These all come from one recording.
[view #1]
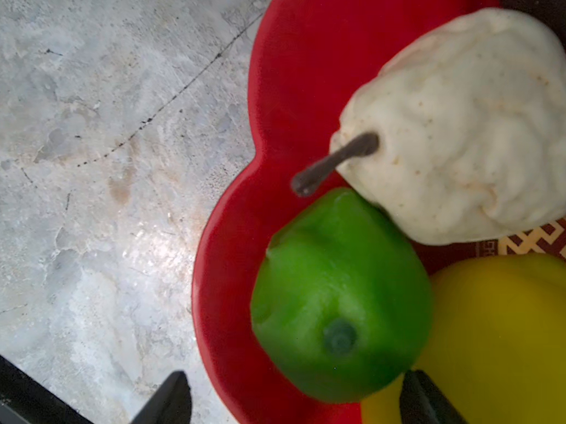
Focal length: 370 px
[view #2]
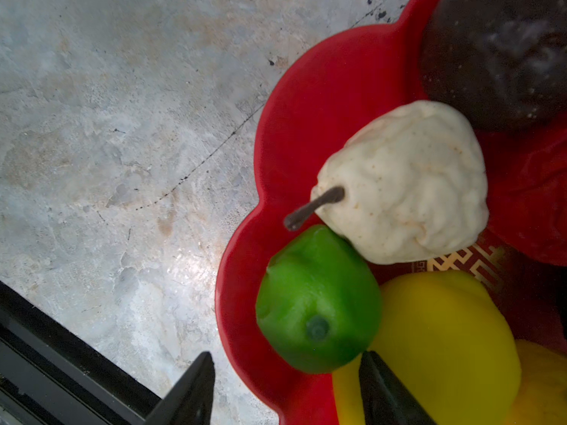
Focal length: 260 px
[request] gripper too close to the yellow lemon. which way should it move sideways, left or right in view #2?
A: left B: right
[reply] A
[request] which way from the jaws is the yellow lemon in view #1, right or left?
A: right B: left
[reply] A
